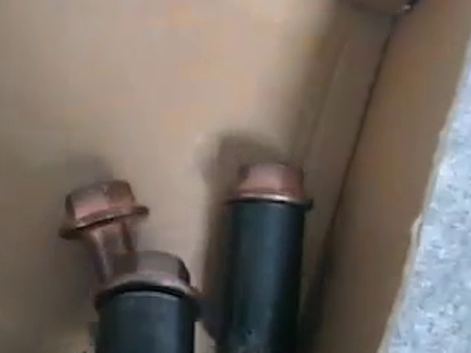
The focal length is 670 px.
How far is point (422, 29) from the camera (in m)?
0.155
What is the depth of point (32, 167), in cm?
16.2
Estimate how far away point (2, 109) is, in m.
0.163
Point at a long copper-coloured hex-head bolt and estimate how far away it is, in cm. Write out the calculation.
Position in the image: (103, 212)
Opposite edges: (82, 242), (135, 199)
Apparent size = √((135 - 82)² + (242 - 199)²) = 68 px
Physical size ≈ 1.5 cm
Depth = focal length × physical size / apparent size = 670 × 1.5 / 68 = 14.8 cm
